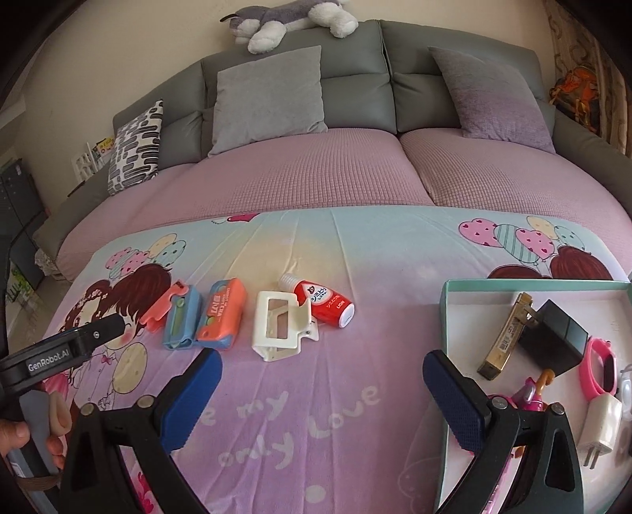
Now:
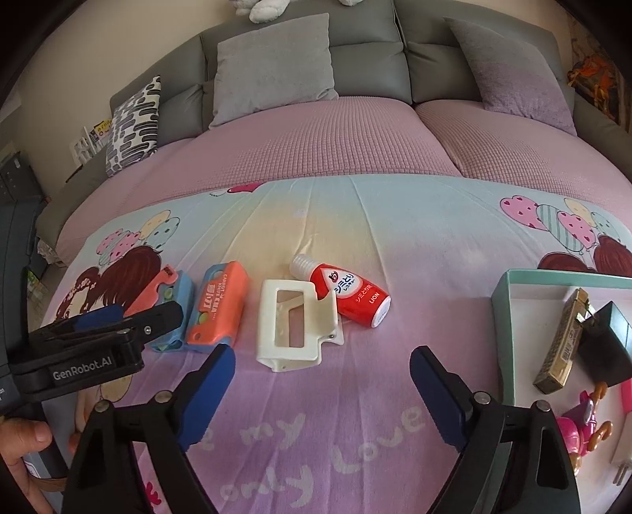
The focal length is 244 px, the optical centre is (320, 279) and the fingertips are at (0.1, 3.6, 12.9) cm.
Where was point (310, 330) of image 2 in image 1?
[292, 327]
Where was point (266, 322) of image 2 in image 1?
[259, 322]
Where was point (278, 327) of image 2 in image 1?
[269, 327]
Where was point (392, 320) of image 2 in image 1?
[357, 322]
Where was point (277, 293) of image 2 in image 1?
[268, 301]
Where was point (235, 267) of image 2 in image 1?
[235, 282]
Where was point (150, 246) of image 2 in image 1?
[160, 264]
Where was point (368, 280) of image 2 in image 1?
[337, 292]
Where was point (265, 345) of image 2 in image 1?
[259, 337]
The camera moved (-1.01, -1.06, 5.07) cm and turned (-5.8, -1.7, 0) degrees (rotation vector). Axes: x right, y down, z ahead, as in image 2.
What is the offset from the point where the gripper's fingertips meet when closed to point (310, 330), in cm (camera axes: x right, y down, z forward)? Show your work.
Match in image 1: (292, 327)
Lens distortion: small
Without the rotation = (292, 327) rotated by (5.8, 1.7, 0) degrees = (300, 302)
Disparity in y = 302 - 330 = -28 px
Pixels from centre = 302 - 279 = 23 px
Depth = (focal length * move down - pixels from centre * move ahead) / disparity = (244 * (-1.06) - 23 * 5.07) / (-28) = (-258.64 - 116.61) / (-28) = -375.25 / (-28) = 13.4 cm
Right of the camera = (x - centre x) * depth / focal length = (310 - 320) * 13.4 / 244 = -0.5 cm
Down from the camera = (y - centre y) * depth / focal length = (330 - 279) * 13.4 / 244 = 2.8 cm
From the fingertips = (right, down, depth) - fingertips = (-0.5, 2.8, 13.4) - (0.1, 3.6, 12.9) = (-0.6, -0.8, 0.5) cm
Would the fingertips close on that exact spot? maybe
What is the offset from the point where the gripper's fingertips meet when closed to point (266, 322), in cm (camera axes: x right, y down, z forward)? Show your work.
Match in image 1: (259, 322)
Lens distortion: small
Without the rotation = (259, 322) rotated by (5.8, 1.7, 0) degrees = (267, 297)
Disparity in y = 297 - 322 = -25 px
Pixels from centre = 297 - 279 = 18 px
Depth = (focal length * move down - pixels from centre * move ahead) / disparity = (244 * (-1.06) - 18 * 5.07) / (-25) = (-258.64 - 91.26) / (-25) = -349.9 / (-25) = 14.0 cm
Right of the camera = (x - centre x) * depth / focal length = (266 - 320) * 14.0 / 244 = -3.1 cm
Down from the camera = (y - centre y) * depth / focal length = (322 - 279) * 14.0 / 244 = 2.5 cm
From the fingertips = (right, down, depth) - fingertips = (-3.1, 2.5, 14.0) - (0.1, 3.6, 12.9) = (-3.2, -1.1, 1.1) cm
Would the fingertips close on that exact spot? maybe
